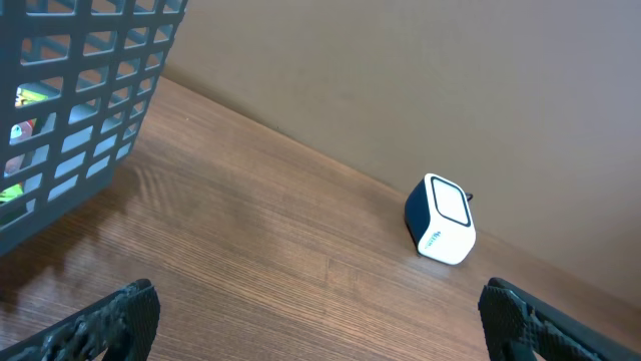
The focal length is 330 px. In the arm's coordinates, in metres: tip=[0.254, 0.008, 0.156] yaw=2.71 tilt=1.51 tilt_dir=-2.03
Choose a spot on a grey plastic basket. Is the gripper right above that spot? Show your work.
Grey plastic basket: at (94, 88)
Going straight down, the gripper lands: below the picture
Gap right in the picture ≈ -0.137 m
Gap up in the picture ≈ 0.135 m
Picture right, in the arm's axes = (cos(yaw), sin(yaw)) = (cos(2.71), sin(2.71)) = (-0.908, 0.418)
Picture up, in the arm's axes = (-sin(yaw), cos(yaw)) = (-0.418, -0.908)
Move = gap right × picture right + gap up × picture up = -0.137 × (-0.908, 0.418) + 0.135 × (-0.418, -0.908) = (0.068, -0.180) m
Goal = tip + move = (0.254, 0.008) + (0.068, -0.180) = (0.322, -0.172) m
Length of the move = √(0.068² + (-0.180)²) = 0.192 m
Lined up (within 0.02 m)? 0.192 ≥ 0.02, so no
